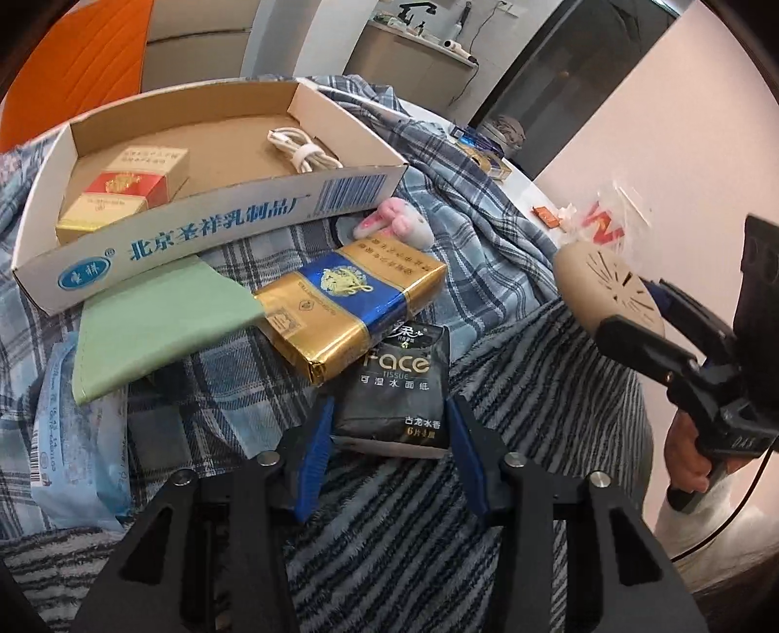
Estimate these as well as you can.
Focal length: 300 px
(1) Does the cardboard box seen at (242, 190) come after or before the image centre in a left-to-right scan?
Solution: Before
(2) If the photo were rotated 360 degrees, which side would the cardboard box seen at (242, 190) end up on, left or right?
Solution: Left
